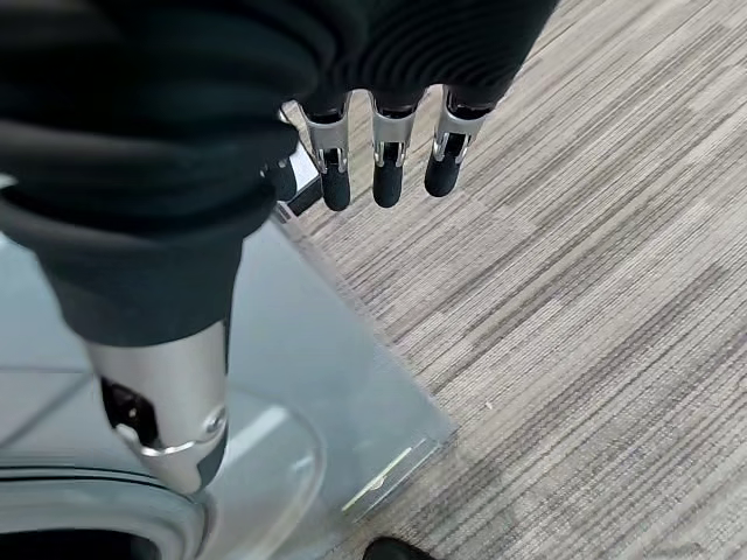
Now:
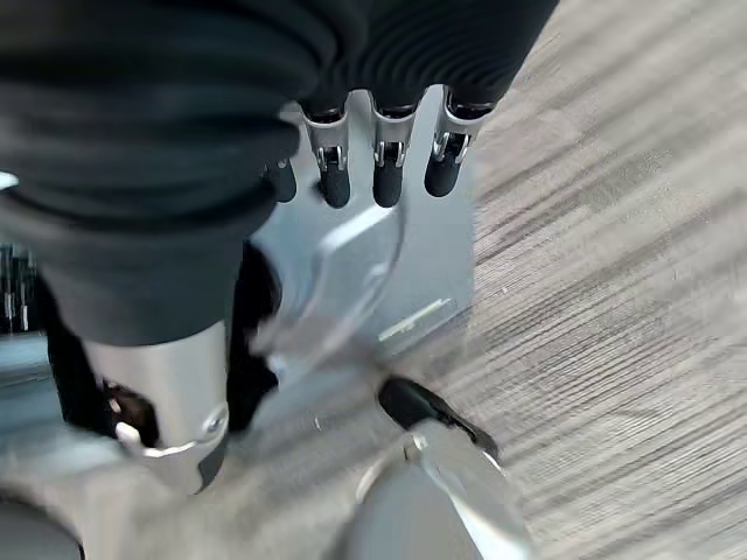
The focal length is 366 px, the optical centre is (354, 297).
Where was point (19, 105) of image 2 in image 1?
on the gripper
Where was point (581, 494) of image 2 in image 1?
out of view
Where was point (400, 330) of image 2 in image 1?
[372, 488]
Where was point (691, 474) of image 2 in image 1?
out of view
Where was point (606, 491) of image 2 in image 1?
out of view
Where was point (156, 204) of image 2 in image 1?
on the gripper
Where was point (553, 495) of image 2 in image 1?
out of view
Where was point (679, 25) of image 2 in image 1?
[608, 113]
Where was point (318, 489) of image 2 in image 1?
out of view
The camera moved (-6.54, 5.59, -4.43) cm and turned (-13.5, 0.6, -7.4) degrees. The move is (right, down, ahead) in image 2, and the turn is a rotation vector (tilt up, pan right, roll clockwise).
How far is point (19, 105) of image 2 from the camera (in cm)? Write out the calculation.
Same point in image 1: it moves with the camera, so can't triangulate
Estimated depth ≈ 4.0 cm
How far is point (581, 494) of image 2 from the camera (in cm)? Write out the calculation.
Same point in image 1: out of view, so can't triangulate
Estimated depth ≈ 45.7 cm
